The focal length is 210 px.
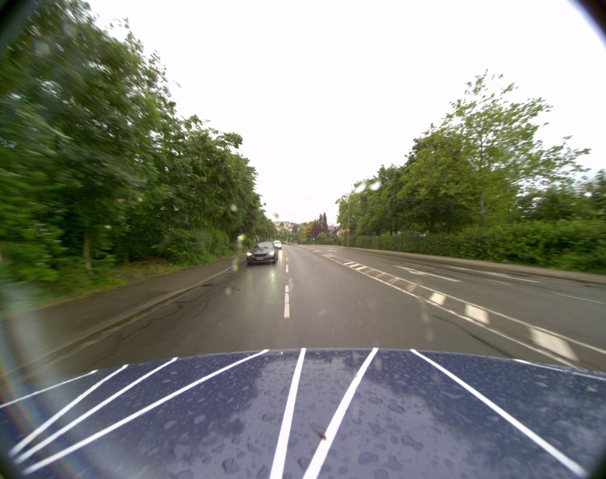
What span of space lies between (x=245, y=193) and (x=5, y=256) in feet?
60.2

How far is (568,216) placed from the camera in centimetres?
1132

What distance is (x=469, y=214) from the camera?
20.5 m

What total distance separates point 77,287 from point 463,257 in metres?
20.3

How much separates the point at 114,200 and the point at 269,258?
8.14 meters

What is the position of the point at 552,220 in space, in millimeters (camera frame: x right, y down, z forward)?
(13719, -1176, 11753)

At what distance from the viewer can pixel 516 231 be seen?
39.4 ft

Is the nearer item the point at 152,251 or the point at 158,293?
the point at 158,293

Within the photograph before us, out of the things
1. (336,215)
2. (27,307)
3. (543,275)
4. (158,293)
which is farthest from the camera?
(336,215)

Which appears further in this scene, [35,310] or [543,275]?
[543,275]

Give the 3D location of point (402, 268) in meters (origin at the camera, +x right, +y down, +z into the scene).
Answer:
(5.53, 1.50, 12.00)

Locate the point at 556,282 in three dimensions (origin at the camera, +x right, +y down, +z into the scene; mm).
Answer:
(9954, 1603, 8390)

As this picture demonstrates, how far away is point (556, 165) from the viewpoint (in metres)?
15.4

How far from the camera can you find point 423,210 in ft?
57.9

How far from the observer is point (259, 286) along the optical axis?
7.80m

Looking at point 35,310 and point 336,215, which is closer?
point 35,310

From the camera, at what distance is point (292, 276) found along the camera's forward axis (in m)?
9.61

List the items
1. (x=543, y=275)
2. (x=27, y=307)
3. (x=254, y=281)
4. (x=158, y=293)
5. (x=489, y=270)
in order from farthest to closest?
(x=489, y=270) → (x=543, y=275) → (x=254, y=281) → (x=158, y=293) → (x=27, y=307)

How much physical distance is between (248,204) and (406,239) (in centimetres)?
1821

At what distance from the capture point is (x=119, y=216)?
683 centimetres

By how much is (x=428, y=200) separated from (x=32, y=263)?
22.4 m

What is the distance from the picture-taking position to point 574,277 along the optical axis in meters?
8.82

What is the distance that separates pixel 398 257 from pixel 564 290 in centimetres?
1272
